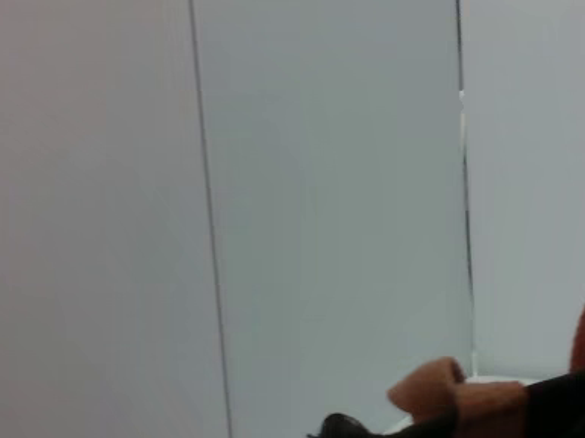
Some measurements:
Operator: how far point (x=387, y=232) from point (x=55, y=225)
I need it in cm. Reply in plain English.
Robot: Going straight from point (x=387, y=232) to point (x=55, y=225) covers 37.6 cm.
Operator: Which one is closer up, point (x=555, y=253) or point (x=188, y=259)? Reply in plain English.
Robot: In this photo, of point (x=555, y=253) and point (x=188, y=259), the one closer to the camera is point (x=188, y=259).
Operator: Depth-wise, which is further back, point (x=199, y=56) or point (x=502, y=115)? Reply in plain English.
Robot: Looking at point (x=199, y=56) and point (x=502, y=115), the one further back is point (x=502, y=115).
